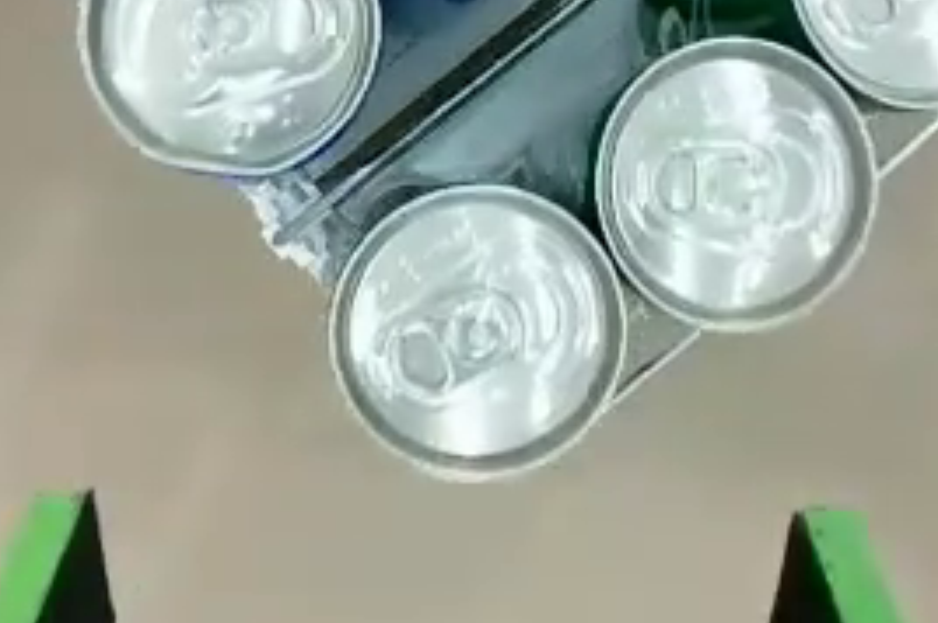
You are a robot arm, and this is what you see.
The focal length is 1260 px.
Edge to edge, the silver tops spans 2 inches.
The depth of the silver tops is 8 inches.
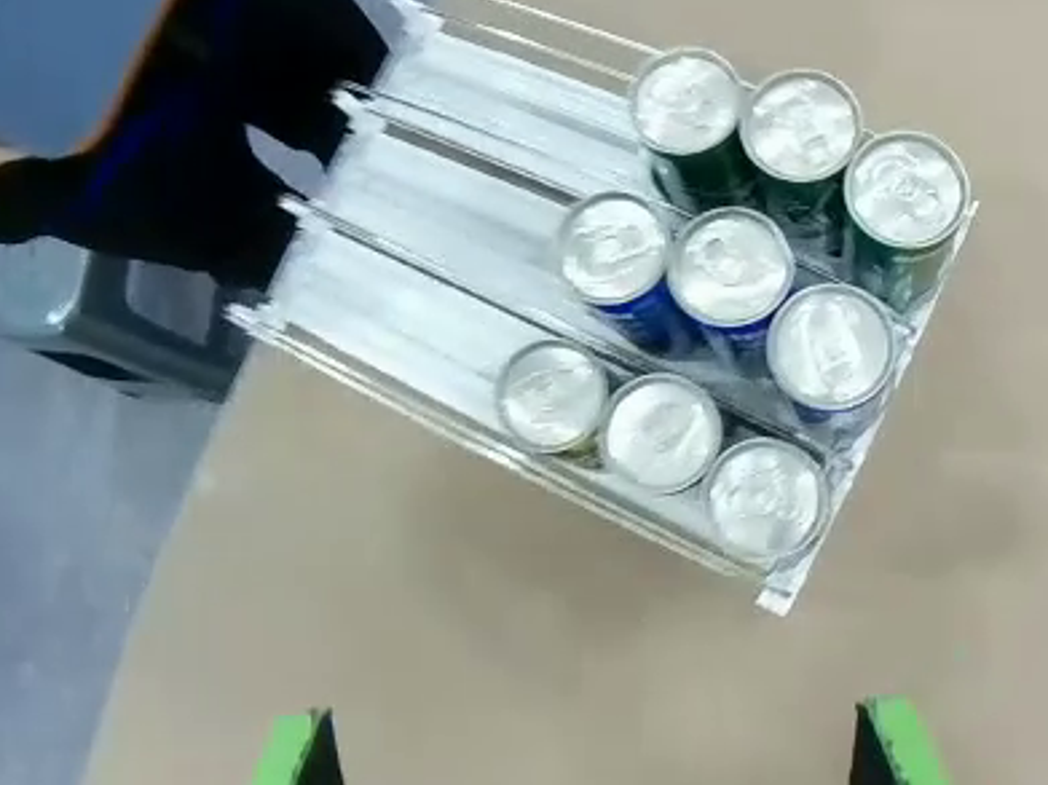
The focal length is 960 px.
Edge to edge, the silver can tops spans 2 inches.
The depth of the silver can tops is 15 inches.
